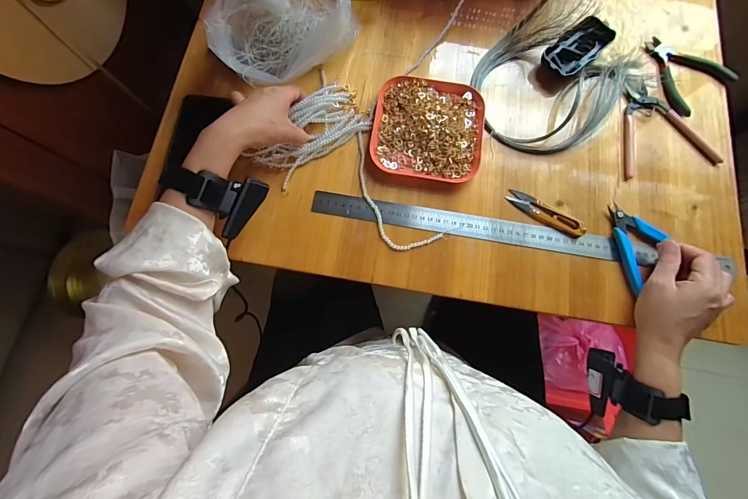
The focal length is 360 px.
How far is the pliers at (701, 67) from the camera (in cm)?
51.2
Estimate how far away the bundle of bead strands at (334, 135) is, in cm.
46.7
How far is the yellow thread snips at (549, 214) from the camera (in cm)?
45.3
